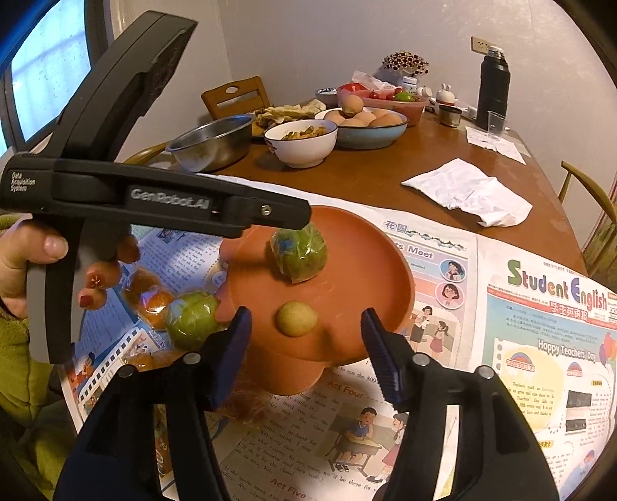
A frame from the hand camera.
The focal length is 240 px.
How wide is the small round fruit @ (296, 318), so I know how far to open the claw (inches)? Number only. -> 1
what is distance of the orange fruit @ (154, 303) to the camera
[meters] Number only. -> 0.16
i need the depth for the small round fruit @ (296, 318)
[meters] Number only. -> 0.15
